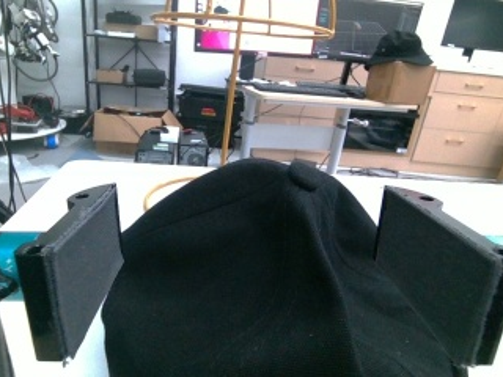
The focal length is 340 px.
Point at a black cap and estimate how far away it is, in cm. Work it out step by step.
Location: (400, 44)
Opposite edges: (396, 30), (398, 60)
Apparent size = sqrt((398 - 396)^2 + (60 - 30)^2) = 30 px
Physical size: about 13.4 cm
Depth = focal length * physical size / apparent size = 340 * 13.4 / 30 = 151.9 cm
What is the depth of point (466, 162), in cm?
278.8
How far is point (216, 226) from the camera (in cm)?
16.7
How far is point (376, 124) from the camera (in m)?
2.776
